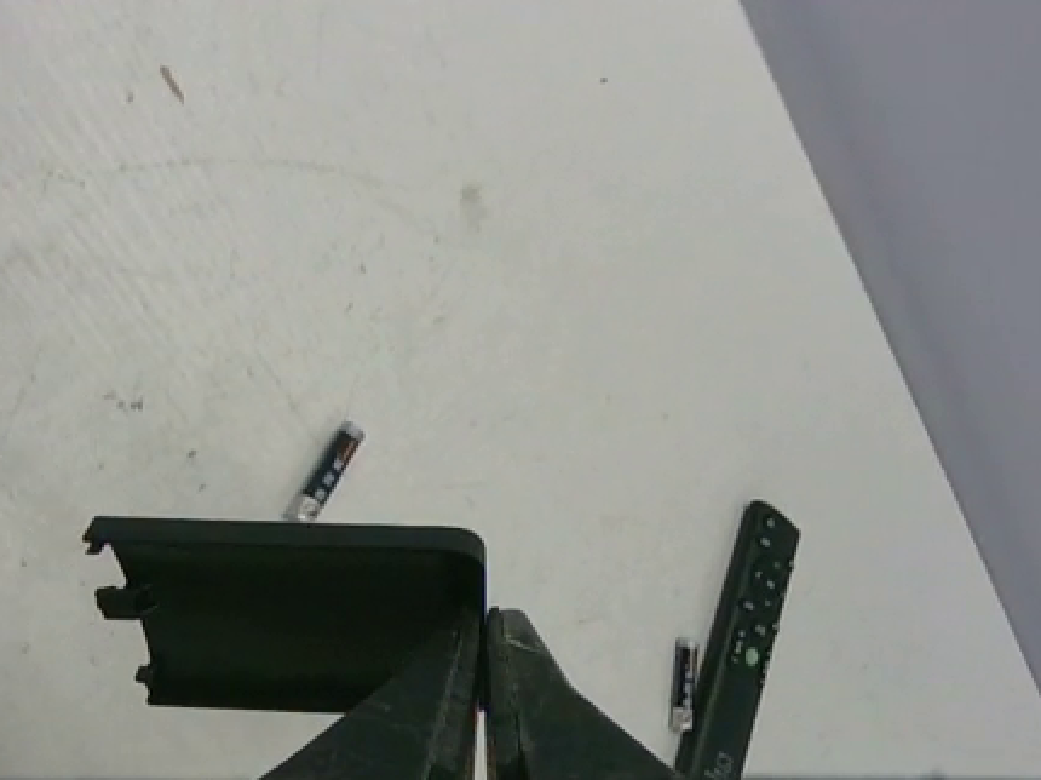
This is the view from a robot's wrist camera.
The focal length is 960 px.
Operator: From the camera's point of view, which is nearer: the batteries or the thin black plate?
Robot: The thin black plate
Operator: Can u tell how long the thin black plate is
Robot: Approximately 6 cm
